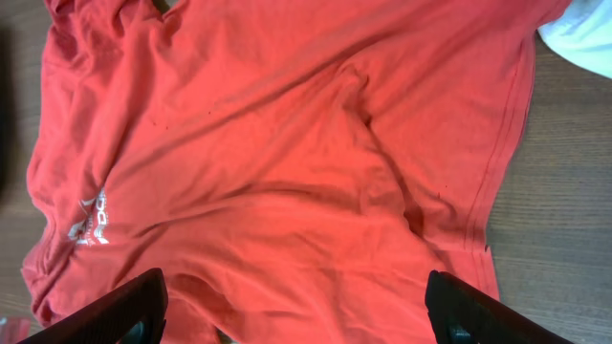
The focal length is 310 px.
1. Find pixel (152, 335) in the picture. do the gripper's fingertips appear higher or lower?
In the picture, the gripper's fingertips appear higher than pixel (152, 335).
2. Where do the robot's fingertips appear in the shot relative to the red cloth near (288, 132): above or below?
The robot's fingertips appear below the red cloth near (288, 132) in the shot.
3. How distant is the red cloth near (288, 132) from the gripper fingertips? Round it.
9 inches from the fingertips.
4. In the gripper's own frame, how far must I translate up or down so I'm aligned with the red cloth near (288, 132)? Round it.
Move 1 inch down.
